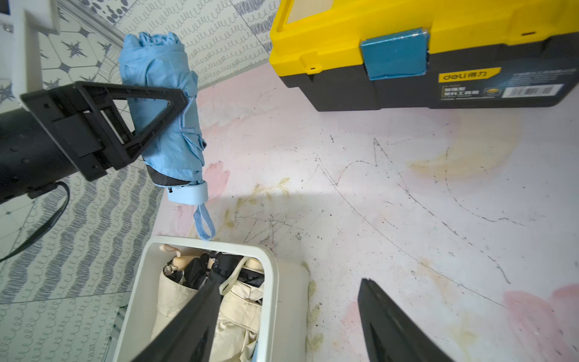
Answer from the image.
TCP lateral offset to the yellow-lidded black toolbox near <365, 54> (centimeters) ... right by 9.0
TCP lateral offset to the white rectangular plastic storage box near <284, 311> (centimeters) ... left by 0.4
wrist frame vert delta from the tool axis to the white rectangular plastic storage box near <284, 311> (centimeters) ... down by 15.8
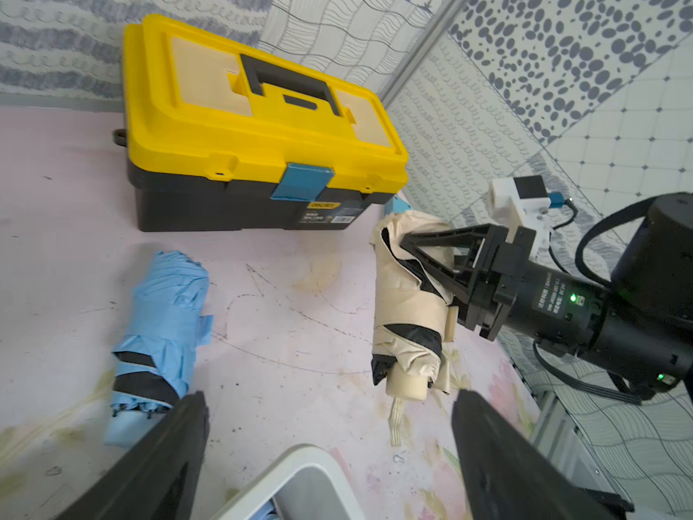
TCP lateral offset to the yellow-lidded black toolbox near <258, 143> (centimeters) ... left by 7.3
wrist frame vert delta from the tool axis to the yellow-lidded black toolbox near <258, 143> (centimeters) ... up by 2.3
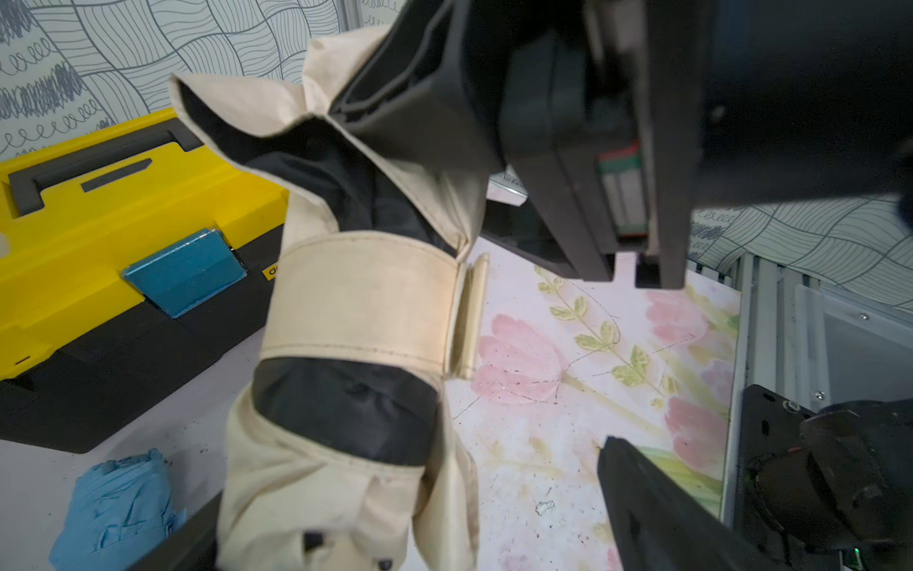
TCP lateral offset to the yellow-lidded black toolbox near <140, 231> (centimeters) ... left by 22.5
wrist frame vert delta from the tool axis to the yellow-lidded black toolbox near <140, 231> (centimeters) ... up by 1.2
